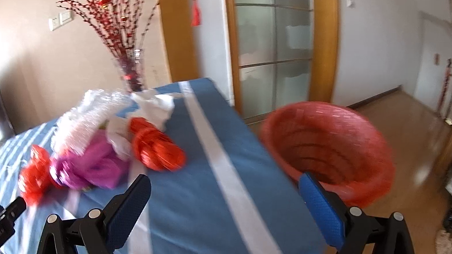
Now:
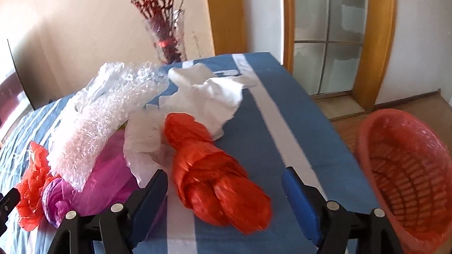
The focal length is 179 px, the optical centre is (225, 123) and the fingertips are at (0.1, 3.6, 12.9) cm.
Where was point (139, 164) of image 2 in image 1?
[115, 140]
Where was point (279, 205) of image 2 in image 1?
[194, 160]
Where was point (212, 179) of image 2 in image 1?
[151, 142]
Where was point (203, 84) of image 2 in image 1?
[151, 99]
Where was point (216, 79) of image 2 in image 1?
[159, 95]
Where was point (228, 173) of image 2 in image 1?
[160, 139]
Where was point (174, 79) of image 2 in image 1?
[135, 98]
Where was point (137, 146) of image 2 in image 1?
[114, 132]
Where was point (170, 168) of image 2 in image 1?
[131, 141]
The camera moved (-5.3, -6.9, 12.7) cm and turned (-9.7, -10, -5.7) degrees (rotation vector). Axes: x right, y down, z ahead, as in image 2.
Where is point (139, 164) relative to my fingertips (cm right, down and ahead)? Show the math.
In image 1: (115, 140)
Lens distortion: significant, but it mostly cancels in the depth
Corrected for the turn = (115, 140) rotated by (9.7, 10, 5.7) degrees = (154, 101)
Disparity in y = 101 - 164 = -63 px
Pixels from centre = 101 - 123 = -22 px
Depth = (focal length · move down - pixels from centre · move ahead) / disparity = (179 · (-6.9) - (-22) · 12.7) / (-63) = (-1235.1 - (-279.4)) / (-63) = -955.7 / (-63) = 15.2 cm
Right of the camera ≈ -8.1 cm
Down from the camera ≈ 3.9 cm
Offset = (right, down, depth) - fingertips = (-8.1, 3.9, 15.2) - (0.1, 3.6, 12.9) = (-8.2, 0.3, 2.3) cm
Between the fingers? no
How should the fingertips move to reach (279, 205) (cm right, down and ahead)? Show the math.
In image 1: (194, 160)
Lens distortion: too large to triangulate
Estimated depth ≈ 15.0 cm
Right of the camera ≈ 5.1 cm
Down from the camera ≈ 7.7 cm
Offset = (right, down, depth) - fingertips = (5.1, 7.7, 15.0) - (0.1, 3.6, 12.9) = (5.0, 4.1, 2.1) cm
Between the fingers? no
